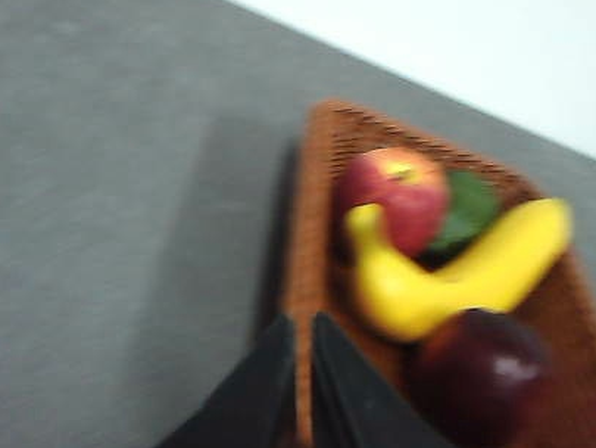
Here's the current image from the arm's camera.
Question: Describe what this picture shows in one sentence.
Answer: A blurry close view shows dark gripper fingers next to a brown woven basket on a grey surface, holding a yellow banana, a red and yellow fruit, a dark purplish-red round fruit and something green.

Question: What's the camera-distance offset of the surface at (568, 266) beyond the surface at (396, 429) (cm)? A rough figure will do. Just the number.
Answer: 35

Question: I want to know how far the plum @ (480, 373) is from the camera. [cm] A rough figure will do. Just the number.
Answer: 32

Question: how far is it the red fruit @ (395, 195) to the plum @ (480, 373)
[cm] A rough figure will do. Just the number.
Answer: 11

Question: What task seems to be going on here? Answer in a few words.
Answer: Picking or placing fruit at a basket

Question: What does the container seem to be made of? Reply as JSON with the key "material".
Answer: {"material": "woven wicker or a wicker-like material"}

